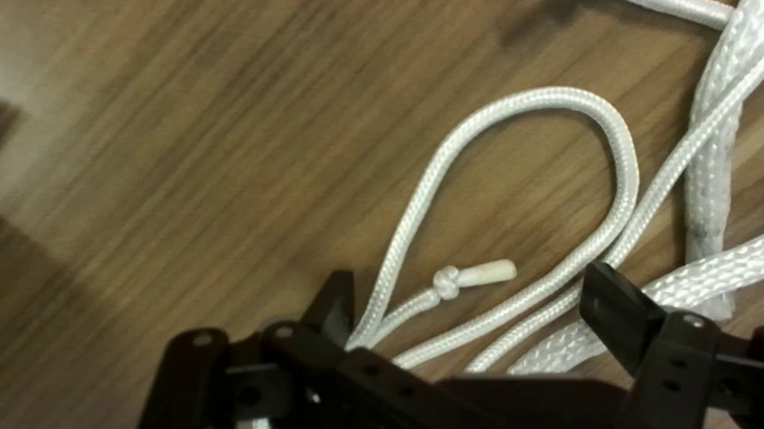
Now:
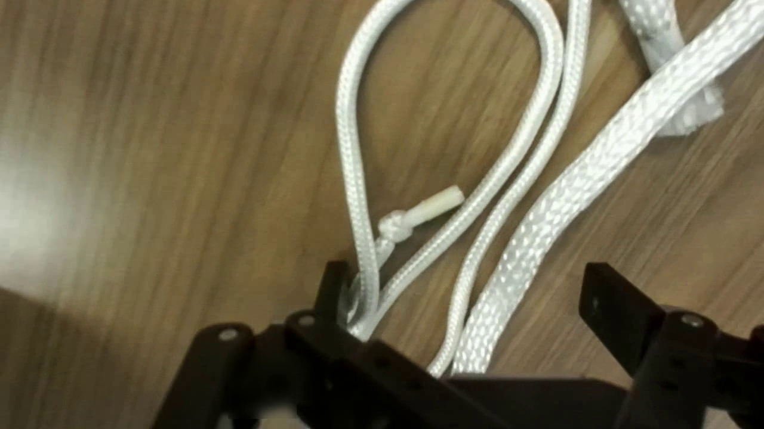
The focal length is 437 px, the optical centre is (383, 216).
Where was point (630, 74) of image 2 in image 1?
[668, 255]
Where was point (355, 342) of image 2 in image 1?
on the gripper
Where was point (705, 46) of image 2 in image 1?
[740, 260]
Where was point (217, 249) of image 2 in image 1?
[263, 276]
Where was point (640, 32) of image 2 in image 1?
[692, 227]
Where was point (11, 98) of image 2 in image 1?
[146, 69]
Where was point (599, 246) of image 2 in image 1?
hidden
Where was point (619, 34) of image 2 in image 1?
[673, 221]
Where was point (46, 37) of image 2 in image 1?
[211, 32]
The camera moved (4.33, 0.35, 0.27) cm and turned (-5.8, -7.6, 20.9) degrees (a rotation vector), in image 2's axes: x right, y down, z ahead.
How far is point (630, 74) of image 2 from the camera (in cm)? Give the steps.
Same point in image 1: (668, 255)
Lens distortion: small
With the camera's turn undone = (668, 255) rotated by (5.8, 7.6, -20.9) degrees = (747, 86)
Disparity in x = 747 - 630 = 117 px
Pixels from centre = 747 - 383 = 364 px
Depth = (focal length * move right - pixels from centre * move ahead) / disparity = (437 * 4.33 - 364 * 0.27) / 117 = (1892.21 - 98.28) / 117 = 1793.93 / 117 = 15.3 cm
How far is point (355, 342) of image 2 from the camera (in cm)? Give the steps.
Same point in image 1: it moves with the camera, so can't triangulate
Depth by eye ≈ 10.0 cm
